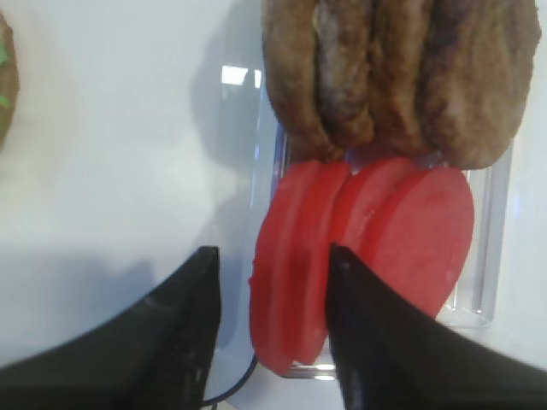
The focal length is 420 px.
**Along the gripper's forward direction, how far do the fingertips have left to the tomato slice at (291, 266)?**
0.5 in

**The gripper needs to line up with the tomato slice at (291, 266); what side-to-side move does that take?**
right: 0.2 in

